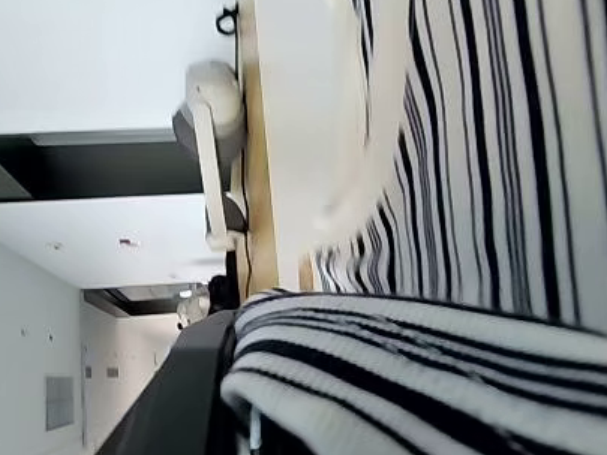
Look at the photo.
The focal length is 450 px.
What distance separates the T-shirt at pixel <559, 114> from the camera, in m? 0.092
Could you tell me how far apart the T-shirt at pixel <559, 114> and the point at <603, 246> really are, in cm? 2.5
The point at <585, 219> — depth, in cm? 8.7
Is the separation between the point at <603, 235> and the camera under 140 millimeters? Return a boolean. true
